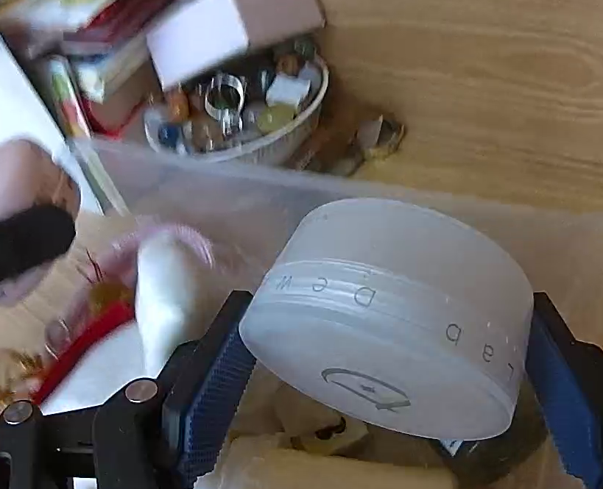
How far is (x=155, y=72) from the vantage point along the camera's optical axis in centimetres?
24.7

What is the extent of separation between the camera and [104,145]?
0.693ft

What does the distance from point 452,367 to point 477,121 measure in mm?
215

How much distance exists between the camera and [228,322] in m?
0.105

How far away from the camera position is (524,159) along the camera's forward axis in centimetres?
25.2

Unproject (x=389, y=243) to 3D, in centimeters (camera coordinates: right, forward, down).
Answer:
(1.7, 8.5, 0.0)

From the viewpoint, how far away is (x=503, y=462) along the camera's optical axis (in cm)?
11.7

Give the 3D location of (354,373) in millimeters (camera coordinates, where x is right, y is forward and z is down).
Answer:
(10, 92, 27)

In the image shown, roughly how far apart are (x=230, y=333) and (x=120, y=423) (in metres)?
0.036

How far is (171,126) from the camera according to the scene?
0.781 ft

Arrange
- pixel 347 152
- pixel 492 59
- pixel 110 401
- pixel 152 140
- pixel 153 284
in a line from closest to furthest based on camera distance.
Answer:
pixel 110 401 < pixel 153 284 < pixel 492 59 < pixel 152 140 < pixel 347 152

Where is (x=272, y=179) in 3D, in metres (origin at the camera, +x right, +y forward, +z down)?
(-0.011, 0.171, -0.024)

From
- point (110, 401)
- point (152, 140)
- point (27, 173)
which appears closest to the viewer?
point (110, 401)

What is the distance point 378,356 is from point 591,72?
20.8cm

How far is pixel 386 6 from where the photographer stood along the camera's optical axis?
222mm

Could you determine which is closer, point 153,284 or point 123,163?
point 153,284

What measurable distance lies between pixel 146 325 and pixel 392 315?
2.48 inches

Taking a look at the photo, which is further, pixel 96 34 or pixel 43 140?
pixel 43 140

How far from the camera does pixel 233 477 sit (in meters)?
0.112

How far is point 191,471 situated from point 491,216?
0.389ft

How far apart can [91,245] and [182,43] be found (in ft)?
0.472

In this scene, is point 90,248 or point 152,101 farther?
point 90,248

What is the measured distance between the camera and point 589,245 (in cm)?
12.6
